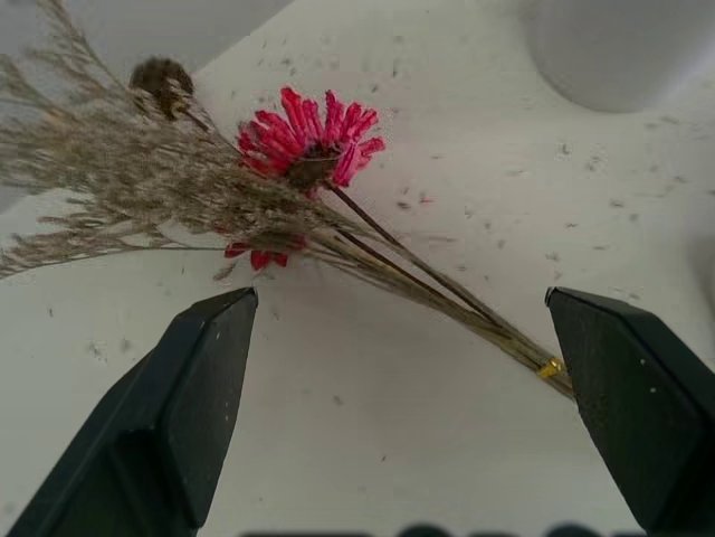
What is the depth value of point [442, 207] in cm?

20.9 centimetres.

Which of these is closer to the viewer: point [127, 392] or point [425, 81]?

Point [127, 392].

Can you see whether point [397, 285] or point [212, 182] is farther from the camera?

Point [397, 285].

